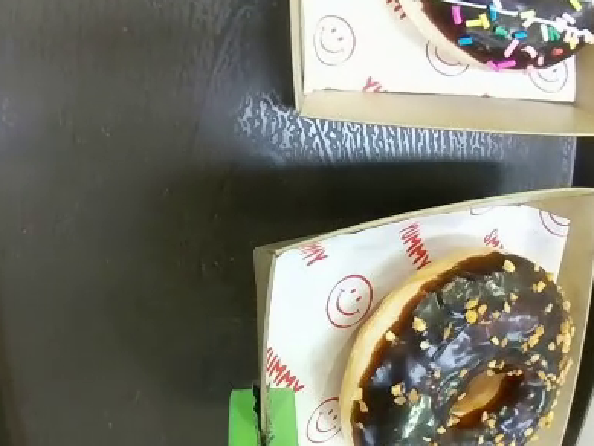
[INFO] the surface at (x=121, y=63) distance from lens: 19.3 cm
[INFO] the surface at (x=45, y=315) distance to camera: 21.1 cm
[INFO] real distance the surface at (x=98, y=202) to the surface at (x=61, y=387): 8.5 cm
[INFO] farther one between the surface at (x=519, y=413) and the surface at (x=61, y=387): The surface at (x=61, y=387)
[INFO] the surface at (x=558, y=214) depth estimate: 18.5 cm
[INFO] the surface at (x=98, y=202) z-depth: 20.3 cm
